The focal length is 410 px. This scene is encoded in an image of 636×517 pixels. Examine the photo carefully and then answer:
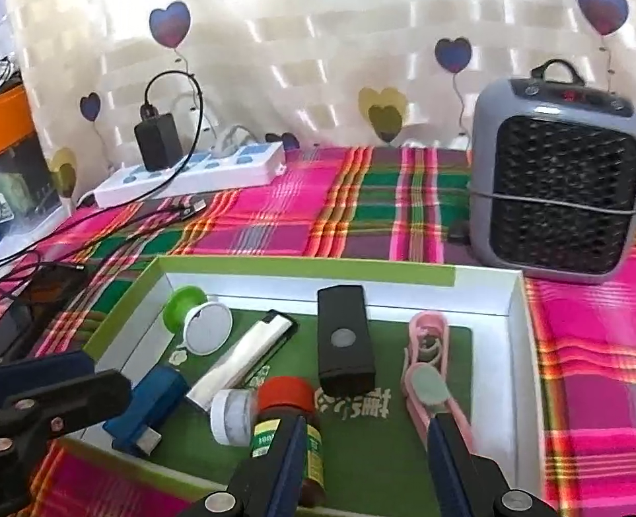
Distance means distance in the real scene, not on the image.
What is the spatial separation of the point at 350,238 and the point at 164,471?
0.734 feet

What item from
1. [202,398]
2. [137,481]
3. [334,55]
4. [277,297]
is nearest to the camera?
[137,481]

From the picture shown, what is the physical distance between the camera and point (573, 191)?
0.675ft

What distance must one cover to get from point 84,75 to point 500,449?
659 millimetres

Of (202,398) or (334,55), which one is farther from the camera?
(334,55)

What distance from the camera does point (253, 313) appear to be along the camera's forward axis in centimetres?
26.2

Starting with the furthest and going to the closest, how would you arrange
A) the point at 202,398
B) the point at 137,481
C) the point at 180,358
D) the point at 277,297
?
the point at 277,297, the point at 180,358, the point at 202,398, the point at 137,481

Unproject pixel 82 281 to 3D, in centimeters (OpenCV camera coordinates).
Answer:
(-22.1, 1.3, 33.7)

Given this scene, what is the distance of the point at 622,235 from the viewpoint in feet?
0.667

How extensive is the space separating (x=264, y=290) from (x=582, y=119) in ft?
0.732

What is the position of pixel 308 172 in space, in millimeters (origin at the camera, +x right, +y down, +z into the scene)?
(-12, -98, 457)

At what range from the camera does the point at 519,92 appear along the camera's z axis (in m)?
0.199

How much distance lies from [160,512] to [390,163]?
40.5 centimetres

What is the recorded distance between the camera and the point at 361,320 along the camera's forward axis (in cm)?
21.2

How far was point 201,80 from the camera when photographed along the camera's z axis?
490mm

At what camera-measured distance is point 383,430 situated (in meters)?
0.178

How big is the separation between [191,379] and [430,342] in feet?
0.452

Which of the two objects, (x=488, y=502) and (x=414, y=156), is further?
(x=414, y=156)

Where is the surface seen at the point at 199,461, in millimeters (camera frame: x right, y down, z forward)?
(-61, 97, 177)

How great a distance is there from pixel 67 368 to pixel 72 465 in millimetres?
79

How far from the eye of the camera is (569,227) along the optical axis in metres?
0.216

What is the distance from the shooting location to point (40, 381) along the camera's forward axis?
0.462ft

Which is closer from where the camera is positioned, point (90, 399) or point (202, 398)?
point (90, 399)
